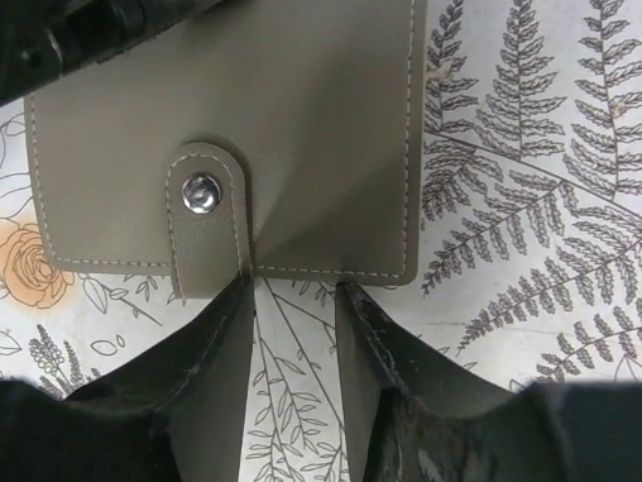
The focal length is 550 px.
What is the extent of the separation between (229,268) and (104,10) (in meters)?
0.084

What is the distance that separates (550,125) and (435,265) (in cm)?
4.6

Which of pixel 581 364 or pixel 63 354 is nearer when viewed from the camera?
pixel 581 364

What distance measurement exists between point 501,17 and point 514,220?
0.052m

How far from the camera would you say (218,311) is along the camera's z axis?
0.114 metres

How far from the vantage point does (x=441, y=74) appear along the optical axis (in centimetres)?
14.3

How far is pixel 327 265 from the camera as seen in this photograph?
0.144 m

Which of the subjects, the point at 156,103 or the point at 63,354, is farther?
the point at 63,354

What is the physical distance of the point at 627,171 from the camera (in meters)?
0.139

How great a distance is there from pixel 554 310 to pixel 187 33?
11.7 cm

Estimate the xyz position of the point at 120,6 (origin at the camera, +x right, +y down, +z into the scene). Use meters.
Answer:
(-0.026, -0.031, 0.070)

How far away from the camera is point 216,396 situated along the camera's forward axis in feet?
0.277

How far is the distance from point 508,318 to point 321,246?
5.3 cm

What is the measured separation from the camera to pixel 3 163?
166 mm

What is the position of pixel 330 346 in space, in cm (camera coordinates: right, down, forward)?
(0.2, 3.0, 15.7)

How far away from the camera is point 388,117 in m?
0.134

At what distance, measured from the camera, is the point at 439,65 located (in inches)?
5.61

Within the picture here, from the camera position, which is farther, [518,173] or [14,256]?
[14,256]

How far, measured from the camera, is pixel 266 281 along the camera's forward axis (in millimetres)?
157

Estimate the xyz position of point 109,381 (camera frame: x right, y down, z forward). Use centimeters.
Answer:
(-3.1, 2.0, 7.8)

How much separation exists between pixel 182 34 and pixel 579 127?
0.102 metres
